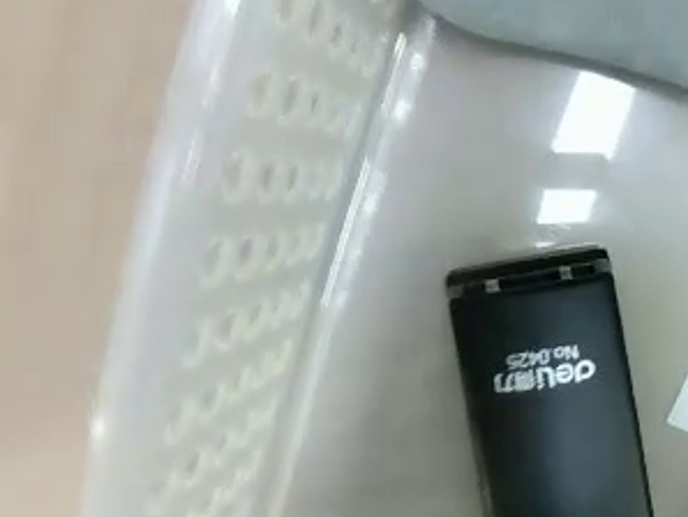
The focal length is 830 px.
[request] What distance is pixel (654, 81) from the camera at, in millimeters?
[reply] 159 millimeters.
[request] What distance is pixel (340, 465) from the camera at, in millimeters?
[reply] 179 millimeters.
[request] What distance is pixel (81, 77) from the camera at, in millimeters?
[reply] 184 millimeters.
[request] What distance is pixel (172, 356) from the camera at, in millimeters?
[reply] 115 millimeters.
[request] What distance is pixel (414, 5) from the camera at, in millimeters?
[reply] 167 millimeters.
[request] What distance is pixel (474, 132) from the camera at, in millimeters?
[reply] 167 millimeters.
